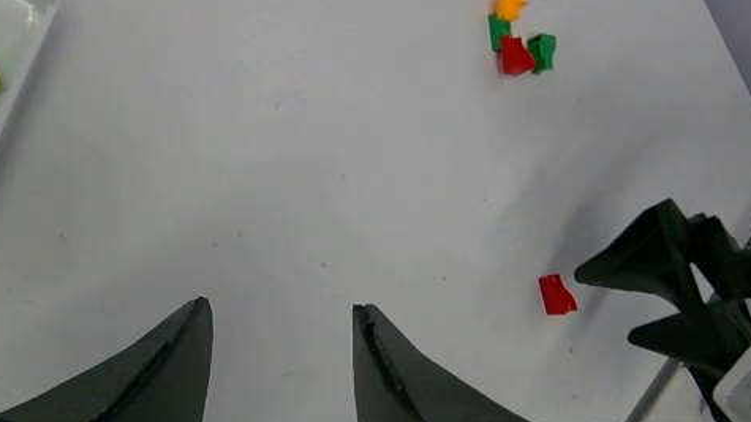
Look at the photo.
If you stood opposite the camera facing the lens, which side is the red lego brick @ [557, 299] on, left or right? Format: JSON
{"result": "left"}
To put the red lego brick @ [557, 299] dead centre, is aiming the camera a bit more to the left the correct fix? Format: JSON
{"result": "no"}
